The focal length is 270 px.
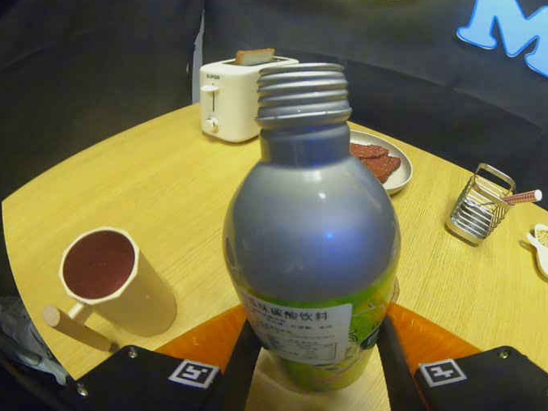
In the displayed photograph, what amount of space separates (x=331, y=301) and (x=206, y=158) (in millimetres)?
443

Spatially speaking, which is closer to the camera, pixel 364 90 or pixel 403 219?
pixel 403 219

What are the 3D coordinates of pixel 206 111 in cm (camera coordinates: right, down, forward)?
(-13.9, -20.9, 48.2)

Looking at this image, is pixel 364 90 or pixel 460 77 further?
pixel 364 90

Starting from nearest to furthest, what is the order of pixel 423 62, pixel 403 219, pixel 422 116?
pixel 403 219 < pixel 423 62 < pixel 422 116

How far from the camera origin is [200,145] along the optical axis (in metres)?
0.513

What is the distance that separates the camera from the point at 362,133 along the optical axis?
1.614ft

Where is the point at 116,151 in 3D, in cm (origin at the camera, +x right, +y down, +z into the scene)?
(-38.0, -14.0, 54.1)

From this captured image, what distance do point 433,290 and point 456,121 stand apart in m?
0.524

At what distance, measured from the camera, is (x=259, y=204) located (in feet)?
0.252

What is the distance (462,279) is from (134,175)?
561mm

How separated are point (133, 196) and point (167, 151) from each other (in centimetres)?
14.9

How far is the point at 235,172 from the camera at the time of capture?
433 mm

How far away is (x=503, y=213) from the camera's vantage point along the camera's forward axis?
266 mm

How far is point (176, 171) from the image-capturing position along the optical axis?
448mm

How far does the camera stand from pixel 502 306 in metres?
0.217

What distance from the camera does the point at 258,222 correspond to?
0.076 meters

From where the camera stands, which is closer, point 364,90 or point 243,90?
point 243,90

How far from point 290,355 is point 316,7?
0.879 m

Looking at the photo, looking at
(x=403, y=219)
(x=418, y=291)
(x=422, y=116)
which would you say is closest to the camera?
(x=418, y=291)

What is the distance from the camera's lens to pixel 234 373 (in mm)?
79

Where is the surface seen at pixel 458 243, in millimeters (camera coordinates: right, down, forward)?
(258, 65, 306)

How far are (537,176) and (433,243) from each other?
48.8 cm
